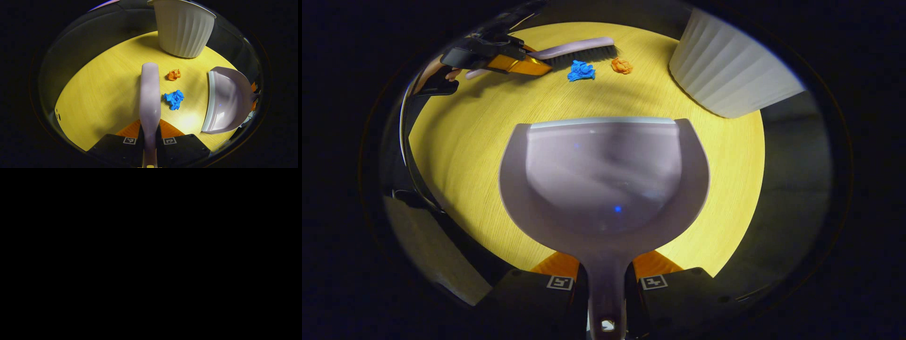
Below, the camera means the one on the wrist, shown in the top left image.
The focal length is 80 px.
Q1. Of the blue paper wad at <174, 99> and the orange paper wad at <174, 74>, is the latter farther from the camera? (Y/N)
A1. Y

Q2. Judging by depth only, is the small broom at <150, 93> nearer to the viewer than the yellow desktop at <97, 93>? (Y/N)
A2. Y

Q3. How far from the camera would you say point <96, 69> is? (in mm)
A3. It's about 228 millimeters away.

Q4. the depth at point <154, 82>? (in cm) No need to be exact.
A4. I'd estimate 13 centimeters.

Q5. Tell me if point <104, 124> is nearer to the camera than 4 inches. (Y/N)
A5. N

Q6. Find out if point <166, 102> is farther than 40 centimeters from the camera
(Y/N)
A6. N

